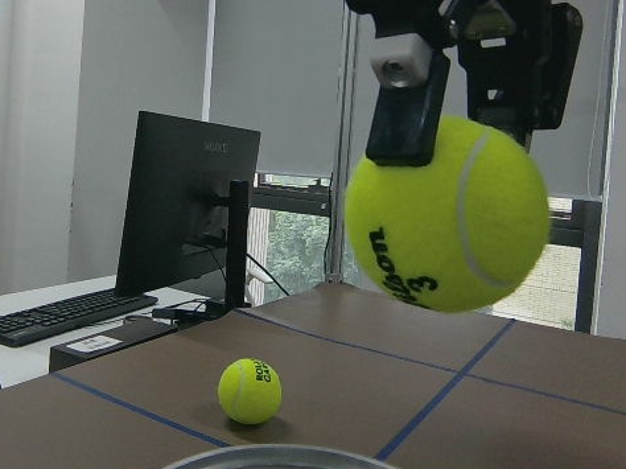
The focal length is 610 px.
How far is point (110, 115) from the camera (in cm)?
250.2
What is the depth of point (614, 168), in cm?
219.1
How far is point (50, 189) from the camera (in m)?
2.392
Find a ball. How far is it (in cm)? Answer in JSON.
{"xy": [448, 234], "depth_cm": 20.2}
